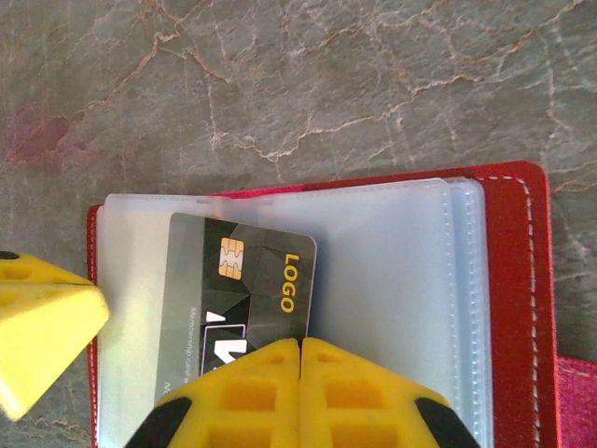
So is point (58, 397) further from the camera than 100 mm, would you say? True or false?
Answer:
true
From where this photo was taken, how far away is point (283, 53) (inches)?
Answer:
4.5 in
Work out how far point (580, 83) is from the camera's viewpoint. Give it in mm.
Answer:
76 mm
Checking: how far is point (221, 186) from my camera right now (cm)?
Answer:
12.4 cm
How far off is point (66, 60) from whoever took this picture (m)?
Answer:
0.175 m
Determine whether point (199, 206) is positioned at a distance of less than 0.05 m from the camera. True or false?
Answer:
false
